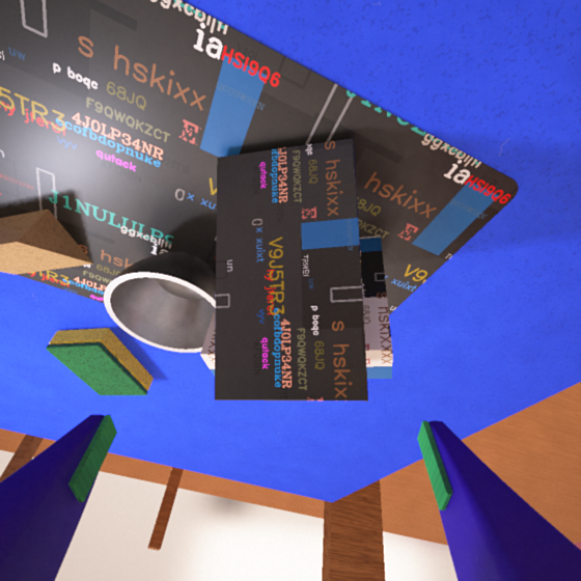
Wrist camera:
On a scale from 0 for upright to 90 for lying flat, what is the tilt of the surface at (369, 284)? Roughly 0 degrees
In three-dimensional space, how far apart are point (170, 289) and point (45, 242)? Roughly 0.105 m
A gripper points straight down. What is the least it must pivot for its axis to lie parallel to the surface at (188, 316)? Roughly 28 degrees
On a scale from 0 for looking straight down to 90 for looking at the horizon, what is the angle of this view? Roughly 47 degrees
